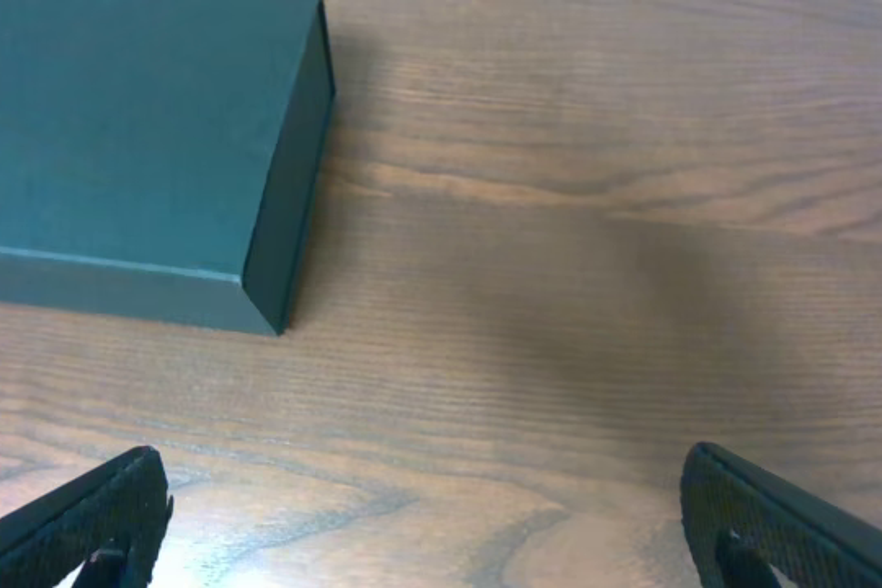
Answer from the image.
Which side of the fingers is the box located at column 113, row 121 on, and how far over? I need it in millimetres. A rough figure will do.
Left 143 millimetres.
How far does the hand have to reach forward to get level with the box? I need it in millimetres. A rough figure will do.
185 millimetres.
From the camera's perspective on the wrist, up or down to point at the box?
Up.
